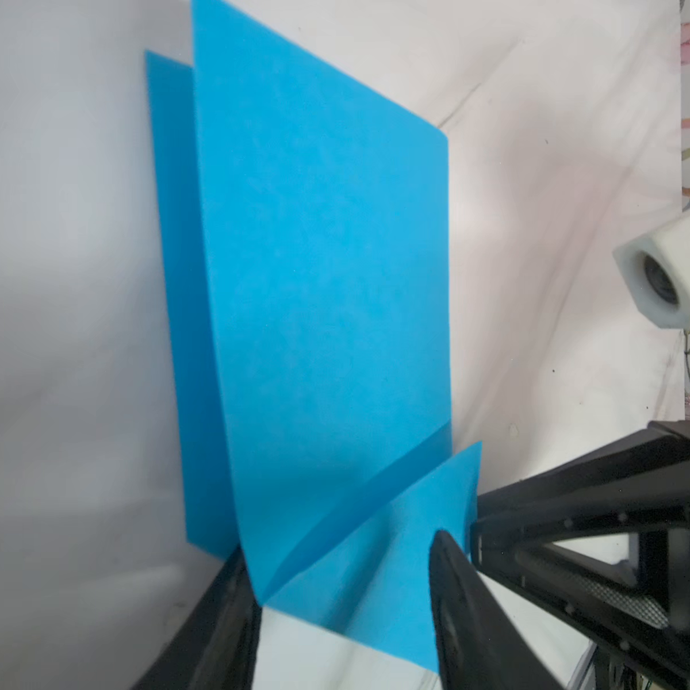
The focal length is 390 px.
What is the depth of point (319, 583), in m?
0.094
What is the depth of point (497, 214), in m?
0.171
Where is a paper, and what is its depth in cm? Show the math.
Pixel: (325, 223)
Edge pixels: (293, 45), (346, 634)
Size in pixels = sqrt((346 - 293)^2 + (634 - 45)^2) = 591 px
True size: about 13.8 cm
Distance = focal length * true size / size in pixels = 390 * 13.8 / 591 = 9.1 cm
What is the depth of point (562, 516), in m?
0.123
